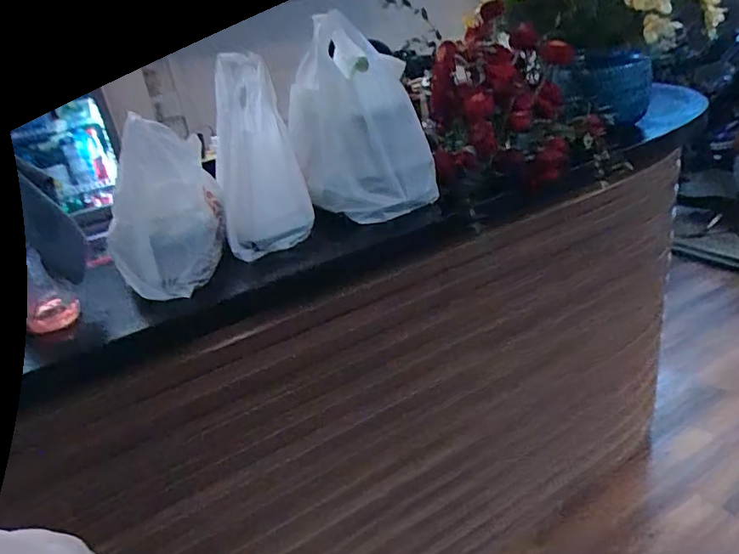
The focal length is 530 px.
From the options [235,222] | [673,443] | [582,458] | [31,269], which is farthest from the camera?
[673,443]

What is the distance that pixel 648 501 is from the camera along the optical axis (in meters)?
1.642

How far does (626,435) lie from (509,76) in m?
1.209

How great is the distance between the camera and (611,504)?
5.485 ft

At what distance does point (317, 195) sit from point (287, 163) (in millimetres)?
75

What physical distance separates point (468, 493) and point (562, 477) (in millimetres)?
355

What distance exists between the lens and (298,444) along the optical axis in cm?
101.2

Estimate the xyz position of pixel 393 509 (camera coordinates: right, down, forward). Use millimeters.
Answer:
(56, 544, 1233)

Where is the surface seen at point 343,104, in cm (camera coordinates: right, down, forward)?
(-4.4, -29.6, 90.6)

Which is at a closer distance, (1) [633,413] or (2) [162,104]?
(1) [633,413]

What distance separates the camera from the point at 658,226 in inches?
55.38

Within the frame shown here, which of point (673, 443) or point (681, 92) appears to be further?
point (673, 443)

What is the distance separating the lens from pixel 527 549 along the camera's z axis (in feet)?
4.733

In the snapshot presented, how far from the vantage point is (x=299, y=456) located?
40.24 inches

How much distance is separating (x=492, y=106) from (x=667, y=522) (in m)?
1.360

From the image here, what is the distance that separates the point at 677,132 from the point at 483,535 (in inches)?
44.70

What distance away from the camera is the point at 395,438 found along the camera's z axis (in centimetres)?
115.1

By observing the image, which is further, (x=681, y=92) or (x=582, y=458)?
(x=582, y=458)

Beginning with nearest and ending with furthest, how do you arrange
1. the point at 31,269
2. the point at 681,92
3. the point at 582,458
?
the point at 31,269, the point at 681,92, the point at 582,458

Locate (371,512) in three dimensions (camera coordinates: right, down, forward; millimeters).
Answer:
(4, 533, 1191)

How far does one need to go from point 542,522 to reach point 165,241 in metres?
1.258

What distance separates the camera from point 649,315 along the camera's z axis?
143.2 cm

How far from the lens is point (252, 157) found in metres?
0.909
